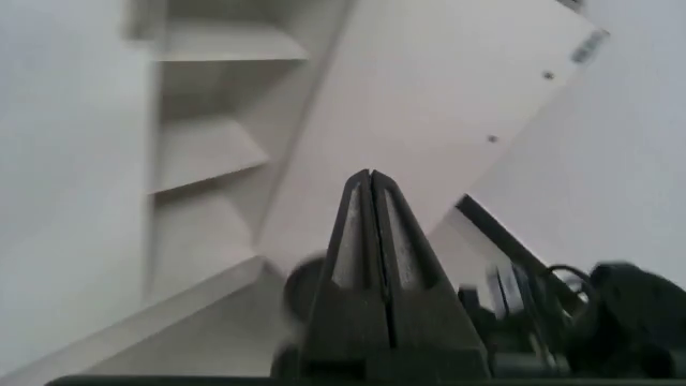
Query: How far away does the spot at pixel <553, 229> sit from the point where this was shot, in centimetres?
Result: That's 97.2 cm.
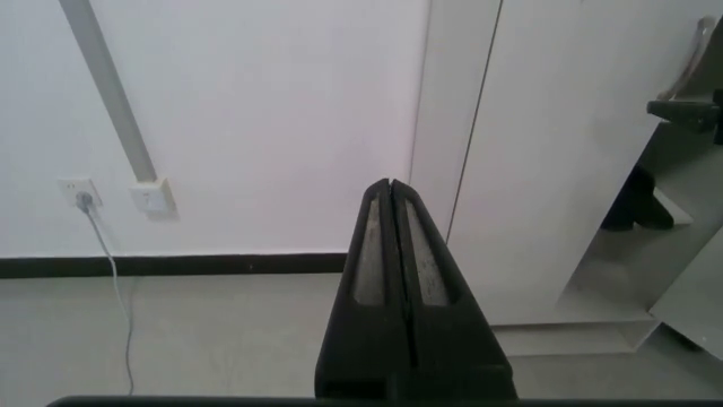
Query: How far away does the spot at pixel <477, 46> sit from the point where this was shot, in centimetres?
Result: That's 32.5 cm.
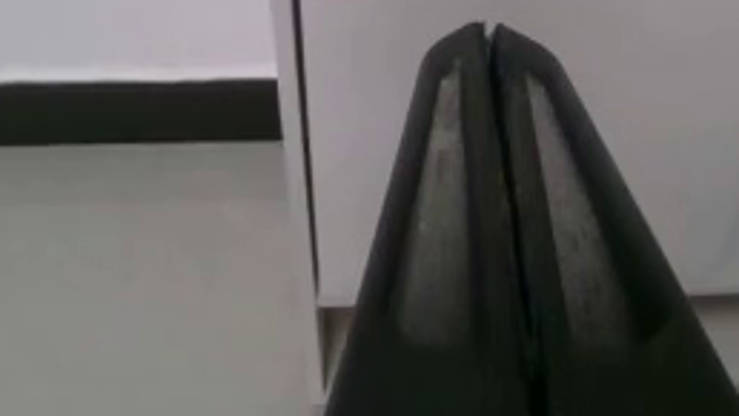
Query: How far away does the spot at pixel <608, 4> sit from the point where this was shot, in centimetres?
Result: That's 32.2 cm.
